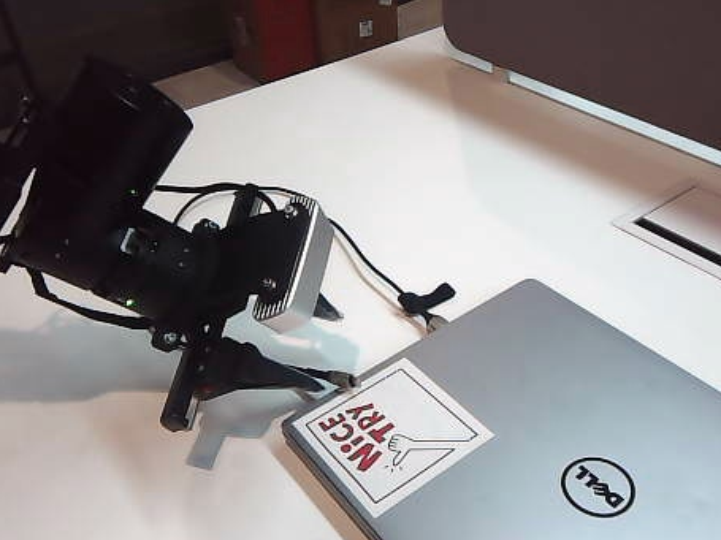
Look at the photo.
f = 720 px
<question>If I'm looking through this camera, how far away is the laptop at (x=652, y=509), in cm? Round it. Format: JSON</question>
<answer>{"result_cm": 38}</answer>
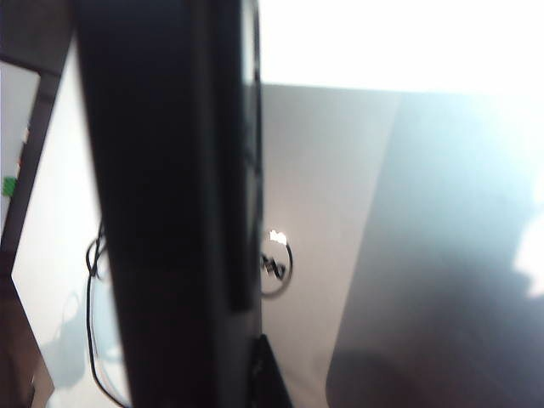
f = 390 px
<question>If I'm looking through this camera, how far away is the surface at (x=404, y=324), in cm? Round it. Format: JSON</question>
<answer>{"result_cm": 17}</answer>
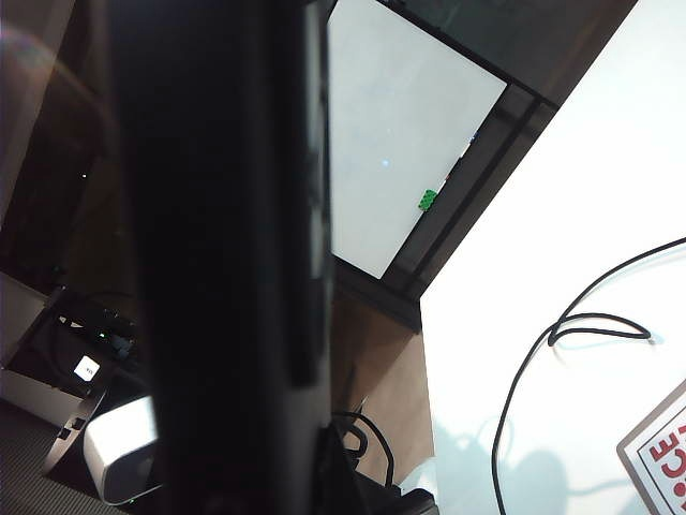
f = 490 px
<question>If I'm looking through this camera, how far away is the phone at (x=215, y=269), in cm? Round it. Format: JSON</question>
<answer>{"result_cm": 6}</answer>
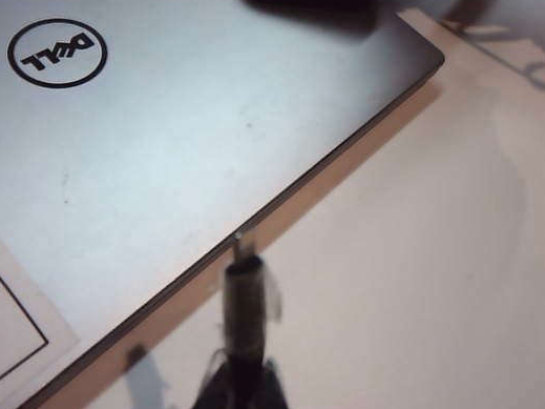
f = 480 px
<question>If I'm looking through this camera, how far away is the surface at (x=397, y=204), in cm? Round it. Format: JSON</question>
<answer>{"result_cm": 23}</answer>
